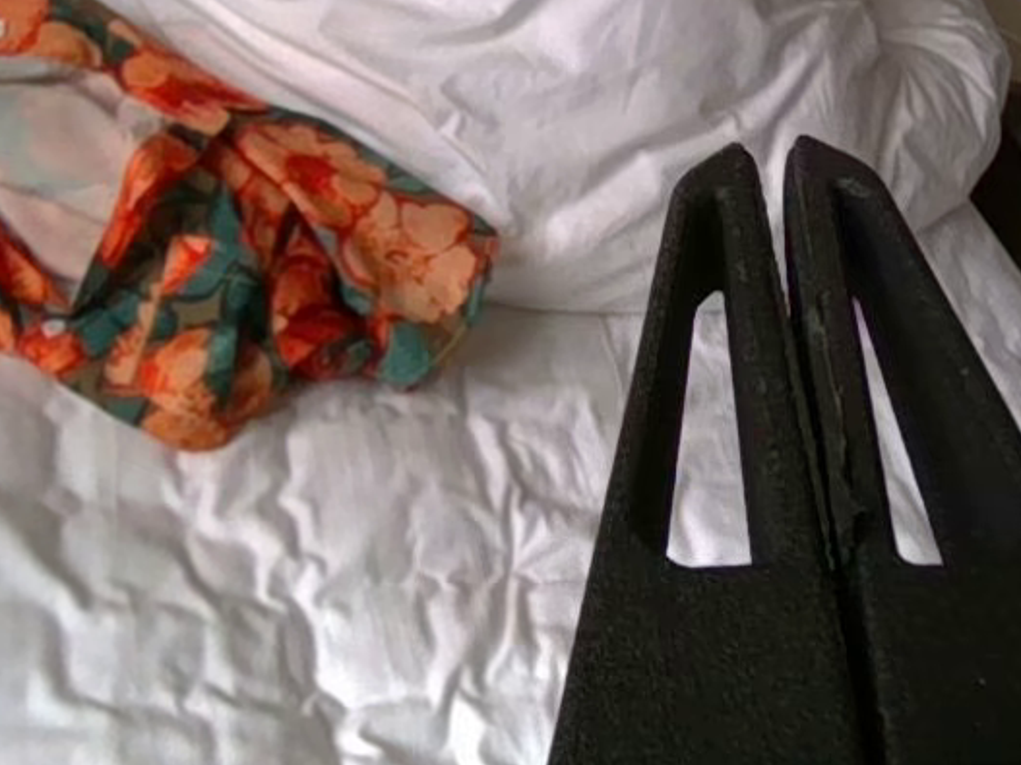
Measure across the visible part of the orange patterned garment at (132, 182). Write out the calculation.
Actual size ≈ 20.8 cm
Edge pixels: (34, 366), (196, 64)
Size in the image = √((196 − 34)² + (366 − 64)²) = 343 px
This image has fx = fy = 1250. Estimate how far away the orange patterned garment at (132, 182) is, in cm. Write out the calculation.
Depth = focal length × actual size / size in the image = 1250 × 20.8 / 343 = 75.8 cm
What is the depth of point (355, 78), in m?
0.830
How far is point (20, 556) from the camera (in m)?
0.643
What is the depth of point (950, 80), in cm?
115.3
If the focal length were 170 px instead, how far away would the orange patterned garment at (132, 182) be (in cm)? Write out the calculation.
Depth = focal length × actual size / size in the image = 170 × 20.8 / 343 = 10.3 cm
